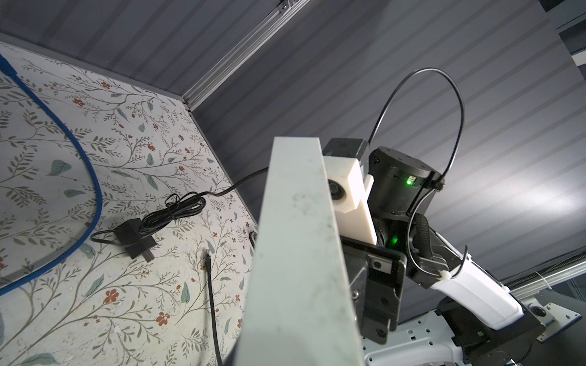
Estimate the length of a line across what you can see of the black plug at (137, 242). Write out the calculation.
True span ≈ 7.0 cm
Edge pixels: (123, 222), (150, 260)
Span in the image = √((150 - 123)² + (260 - 222)²) = 47 px
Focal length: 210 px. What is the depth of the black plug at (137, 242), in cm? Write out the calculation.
Depth = focal length × true span / span in the image = 210 × 7.0 / 47 = 31.3 cm
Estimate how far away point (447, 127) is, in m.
0.590
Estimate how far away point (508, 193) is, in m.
0.579
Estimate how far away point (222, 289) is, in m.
0.419
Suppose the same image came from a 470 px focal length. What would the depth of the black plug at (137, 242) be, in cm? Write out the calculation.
Depth = focal length × true span / span in the image = 470 × 7.0 / 47 = 70.0 cm
